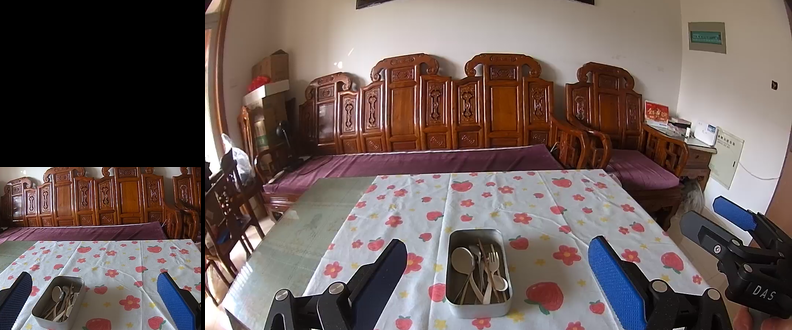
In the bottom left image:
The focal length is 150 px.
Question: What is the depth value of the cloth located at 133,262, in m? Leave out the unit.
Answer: 0.698

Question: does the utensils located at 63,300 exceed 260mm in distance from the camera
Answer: Yes.

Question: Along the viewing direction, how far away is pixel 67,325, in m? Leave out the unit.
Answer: 0.394

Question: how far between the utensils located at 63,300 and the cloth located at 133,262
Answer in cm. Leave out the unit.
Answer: 35.8

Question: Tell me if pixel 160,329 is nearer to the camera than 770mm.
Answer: Yes.

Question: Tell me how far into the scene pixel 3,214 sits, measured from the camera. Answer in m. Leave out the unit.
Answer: 1.845

